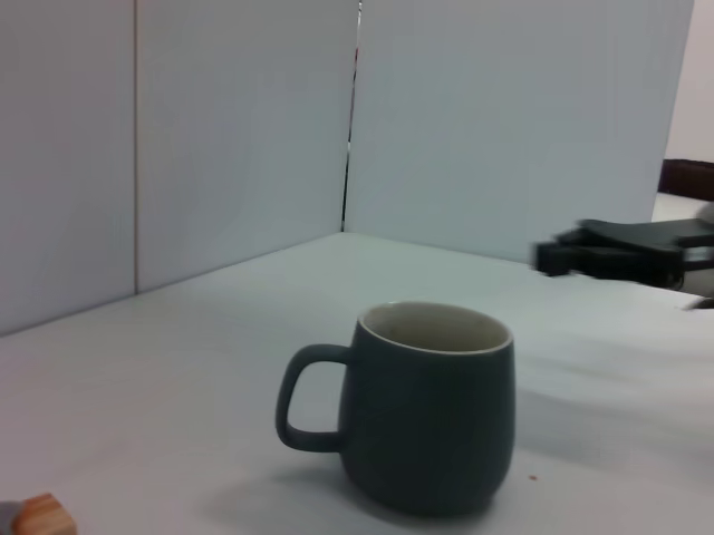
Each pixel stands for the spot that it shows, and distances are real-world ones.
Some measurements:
The direct distance between point [245, 181] and point [520, 396] works out to 15.3 inches.
Along the camera's viewing axis, point [118, 144] is 22.3 inches out.
The camera is separated from point [520, 396] by 19.0 inches.
From where the picture was taken, point [266, 386] is about 18.4 inches away.
The segment joining point [118, 144] and point [266, 386] has a length of 9.8 inches.
As for point [245, 181] and point [475, 475], the farther away is point [245, 181].
